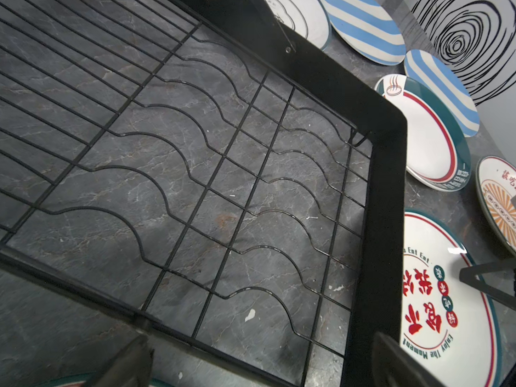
find the forward offset of the red-character plate near x=448, y=329 from the fingertips along the gripper's axis
I need it in mm. No need to be exact. Answer in JSON. Answer: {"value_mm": 127}
left/right distance from the fingertips to the red-character plate near x=448, y=329
I need it in mm. No need to be exact. Answer in JSON. Count right as positive. Answer: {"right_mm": 219}
